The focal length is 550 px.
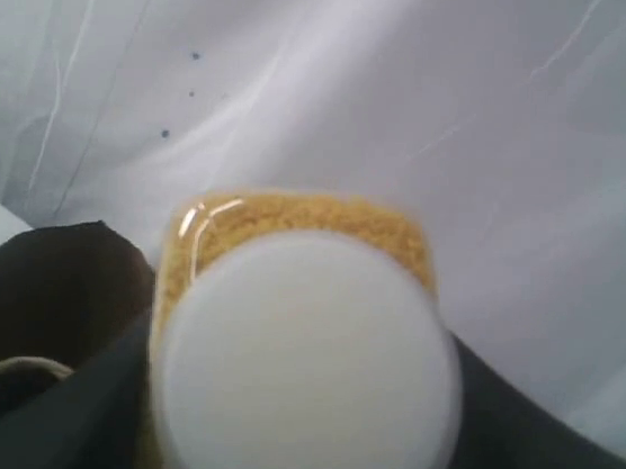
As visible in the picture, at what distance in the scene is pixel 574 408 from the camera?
614mm

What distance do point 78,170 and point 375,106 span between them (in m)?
0.414

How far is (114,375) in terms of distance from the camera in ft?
0.286

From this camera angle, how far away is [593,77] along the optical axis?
0.467 metres

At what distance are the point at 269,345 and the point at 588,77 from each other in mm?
478

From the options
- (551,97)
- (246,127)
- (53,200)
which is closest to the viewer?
(551,97)

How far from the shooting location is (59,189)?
746 millimetres

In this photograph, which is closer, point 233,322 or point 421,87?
point 233,322

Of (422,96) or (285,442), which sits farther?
(422,96)

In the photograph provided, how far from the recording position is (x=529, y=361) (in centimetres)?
61.4

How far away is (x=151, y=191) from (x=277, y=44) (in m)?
0.269

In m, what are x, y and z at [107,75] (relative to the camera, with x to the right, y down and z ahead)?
(-0.239, -0.185, 0.635)

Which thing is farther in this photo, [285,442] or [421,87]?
[421,87]

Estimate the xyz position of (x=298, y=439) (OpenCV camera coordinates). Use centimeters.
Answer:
(-0.2, 2.7, 7.6)

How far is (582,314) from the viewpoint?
22.37 inches

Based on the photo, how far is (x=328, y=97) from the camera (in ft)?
1.778

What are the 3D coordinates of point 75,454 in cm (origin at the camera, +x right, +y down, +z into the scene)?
(-2.8, 2.6, 6.7)

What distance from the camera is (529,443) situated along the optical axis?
7.6 centimetres

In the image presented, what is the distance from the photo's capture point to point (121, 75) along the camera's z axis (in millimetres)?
628

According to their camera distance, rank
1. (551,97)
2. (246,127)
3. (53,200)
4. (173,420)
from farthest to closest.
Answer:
(53,200)
(246,127)
(551,97)
(173,420)

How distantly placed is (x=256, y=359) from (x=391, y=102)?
47.7 centimetres

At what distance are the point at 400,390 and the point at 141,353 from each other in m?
0.044
